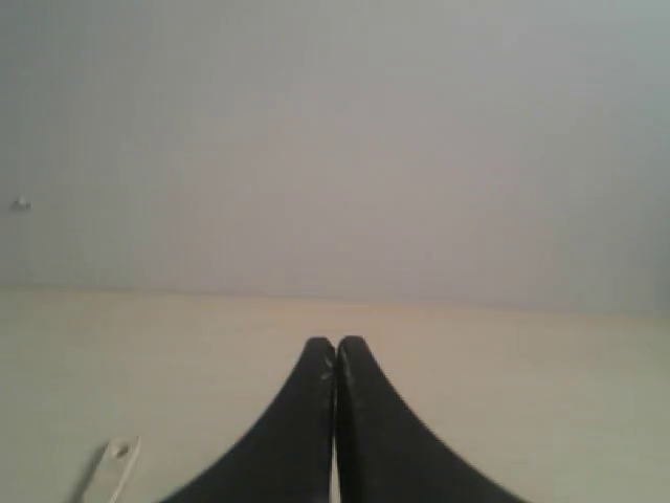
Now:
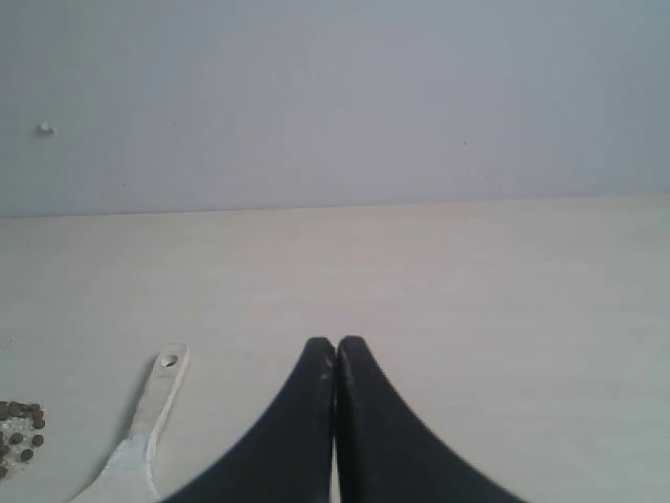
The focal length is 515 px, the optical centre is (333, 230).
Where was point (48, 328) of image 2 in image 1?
out of view
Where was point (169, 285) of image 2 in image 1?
[126, 369]
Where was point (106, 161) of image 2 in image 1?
[78, 237]
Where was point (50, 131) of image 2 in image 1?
[27, 206]
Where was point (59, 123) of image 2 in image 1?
[37, 197]
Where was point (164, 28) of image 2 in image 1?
[155, 122]
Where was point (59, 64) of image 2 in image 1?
[47, 143]
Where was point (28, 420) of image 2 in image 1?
out of view
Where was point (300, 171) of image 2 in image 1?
[270, 261]
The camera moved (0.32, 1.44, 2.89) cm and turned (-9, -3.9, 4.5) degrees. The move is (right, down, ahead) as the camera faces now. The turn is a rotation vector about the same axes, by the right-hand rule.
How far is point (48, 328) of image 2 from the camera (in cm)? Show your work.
In image 1: out of view, so can't triangulate
Estimated depth ≈ 49.3 cm
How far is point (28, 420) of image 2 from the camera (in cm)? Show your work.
In image 1: out of view, so can't triangulate
Estimated depth ≈ 38.6 cm
